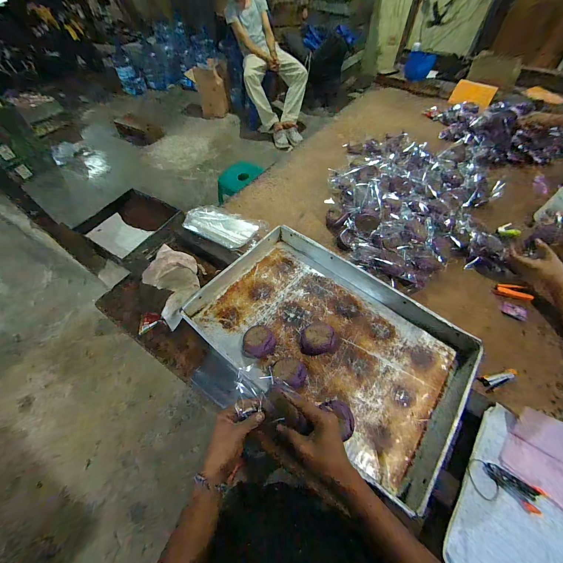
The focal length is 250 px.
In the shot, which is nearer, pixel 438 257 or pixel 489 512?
pixel 489 512

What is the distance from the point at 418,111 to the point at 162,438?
222.3 centimetres

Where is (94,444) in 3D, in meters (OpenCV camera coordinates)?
(-0.877, 0.765, 1.189)

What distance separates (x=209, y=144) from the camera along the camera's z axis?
2.385 m

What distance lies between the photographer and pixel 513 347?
0.699 m

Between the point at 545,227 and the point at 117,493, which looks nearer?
the point at 545,227

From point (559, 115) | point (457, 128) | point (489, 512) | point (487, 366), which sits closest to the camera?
point (489, 512)

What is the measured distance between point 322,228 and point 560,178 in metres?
1.115

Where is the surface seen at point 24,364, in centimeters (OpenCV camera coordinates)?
(-139.8, 45.3, 137.9)

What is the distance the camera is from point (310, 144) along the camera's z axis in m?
1.251

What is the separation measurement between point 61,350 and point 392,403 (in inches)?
67.93

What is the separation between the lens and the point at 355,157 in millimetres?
1110

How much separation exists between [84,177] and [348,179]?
2.303m

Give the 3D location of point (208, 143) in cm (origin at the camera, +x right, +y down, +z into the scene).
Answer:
(-69.0, -130.1, 239.0)

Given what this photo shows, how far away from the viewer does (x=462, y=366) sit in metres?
0.610

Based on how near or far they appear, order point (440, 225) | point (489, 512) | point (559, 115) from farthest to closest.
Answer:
point (559, 115)
point (440, 225)
point (489, 512)

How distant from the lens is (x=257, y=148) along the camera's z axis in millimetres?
2386

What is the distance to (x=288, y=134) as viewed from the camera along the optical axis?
2.326 metres

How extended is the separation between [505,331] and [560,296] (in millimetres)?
187

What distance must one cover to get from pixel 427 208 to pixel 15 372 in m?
2.117

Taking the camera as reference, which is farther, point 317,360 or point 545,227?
point 545,227

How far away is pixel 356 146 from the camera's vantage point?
120.9 cm

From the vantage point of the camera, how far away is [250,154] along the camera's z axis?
2.338 meters
